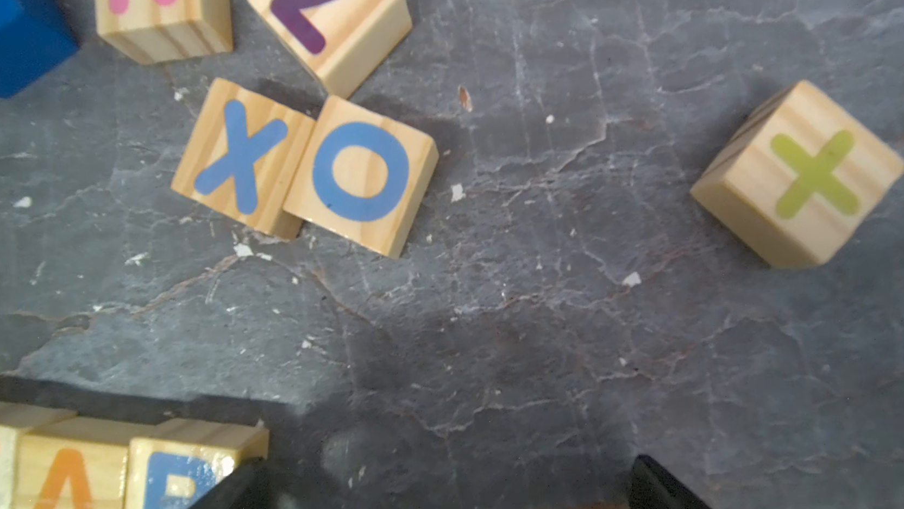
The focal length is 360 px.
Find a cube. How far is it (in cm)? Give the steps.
Position in the image: (236, 172)
Edge pixels: (230, 216), (278, 104)
Span in the image = √((278 - 230)² + (216 - 104)²) = 122 px
Actual span ≈ 3.0 cm
Depth = focal length · actual span / span in the image = 360 · 3.0 / 122 = 8.9 cm
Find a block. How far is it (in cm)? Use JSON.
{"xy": [804, 172], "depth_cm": 8.5}
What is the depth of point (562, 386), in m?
0.10
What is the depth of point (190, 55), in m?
0.11
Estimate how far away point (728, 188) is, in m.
0.09
